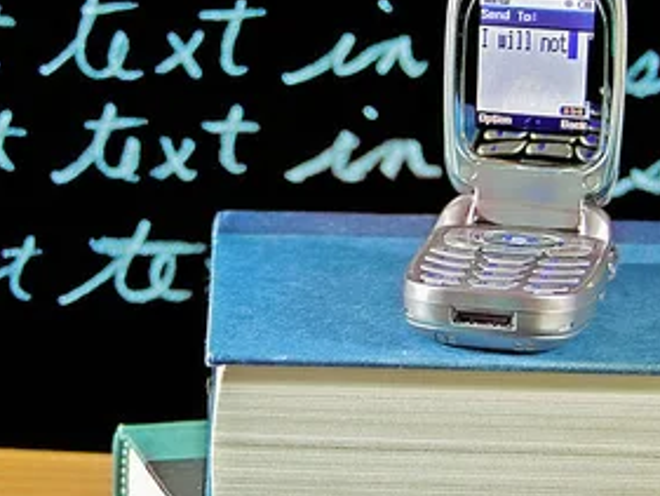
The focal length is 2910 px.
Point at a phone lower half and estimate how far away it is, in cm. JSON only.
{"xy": [508, 280], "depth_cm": 68.8}
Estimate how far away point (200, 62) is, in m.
0.967
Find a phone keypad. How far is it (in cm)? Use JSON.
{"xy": [510, 259], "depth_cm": 70.7}
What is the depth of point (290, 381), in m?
0.670
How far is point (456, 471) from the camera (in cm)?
67.3
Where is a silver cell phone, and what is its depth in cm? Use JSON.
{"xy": [524, 137], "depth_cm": 75.1}
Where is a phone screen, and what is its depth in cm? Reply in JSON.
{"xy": [534, 66], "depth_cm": 74.9}
